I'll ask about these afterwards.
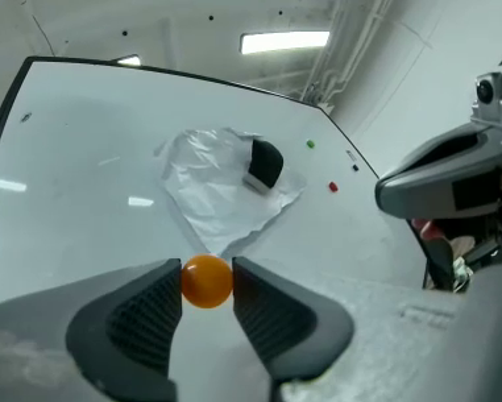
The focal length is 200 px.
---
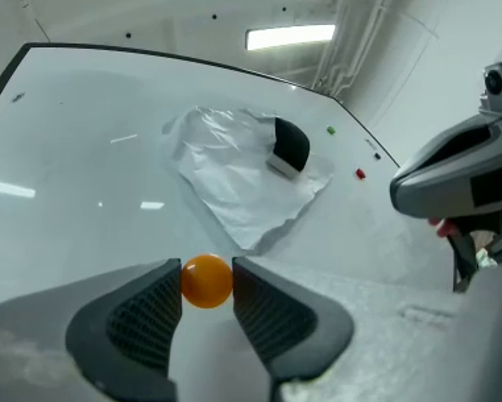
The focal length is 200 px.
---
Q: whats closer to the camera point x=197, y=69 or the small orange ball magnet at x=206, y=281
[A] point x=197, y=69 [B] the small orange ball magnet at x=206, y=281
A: B
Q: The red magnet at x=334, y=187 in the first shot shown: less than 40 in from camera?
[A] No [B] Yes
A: B
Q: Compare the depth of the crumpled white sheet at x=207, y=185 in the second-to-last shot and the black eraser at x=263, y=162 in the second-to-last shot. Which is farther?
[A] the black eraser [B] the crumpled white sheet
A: A
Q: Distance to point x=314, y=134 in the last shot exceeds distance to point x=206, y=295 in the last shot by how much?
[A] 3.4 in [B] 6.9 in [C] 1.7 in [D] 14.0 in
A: D
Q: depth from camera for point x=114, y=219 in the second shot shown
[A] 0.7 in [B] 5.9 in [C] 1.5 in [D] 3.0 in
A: B
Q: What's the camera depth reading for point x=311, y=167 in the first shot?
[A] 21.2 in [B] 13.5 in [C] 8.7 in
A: A
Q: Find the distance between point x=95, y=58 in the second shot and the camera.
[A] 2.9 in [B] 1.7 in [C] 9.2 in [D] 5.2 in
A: C
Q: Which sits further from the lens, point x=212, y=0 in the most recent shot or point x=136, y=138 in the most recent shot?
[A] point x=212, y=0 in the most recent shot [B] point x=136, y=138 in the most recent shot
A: A
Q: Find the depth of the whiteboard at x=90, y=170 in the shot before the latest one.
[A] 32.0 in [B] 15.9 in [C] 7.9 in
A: C
